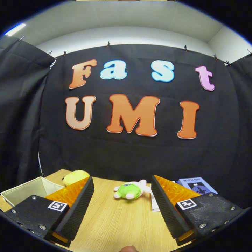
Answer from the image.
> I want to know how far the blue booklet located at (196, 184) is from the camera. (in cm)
From where the picture was taken, the blue booklet located at (196, 184) is about 46.1 centimetres away.
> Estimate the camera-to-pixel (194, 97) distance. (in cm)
Relative to the camera, pixel (194, 97) sits at a depth of 76.6 centimetres.
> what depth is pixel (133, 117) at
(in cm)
The camera is separated from pixel (133, 117) by 82.6 centimetres.
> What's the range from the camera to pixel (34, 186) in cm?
Pixel (34, 186) is at a depth of 29.5 centimetres.
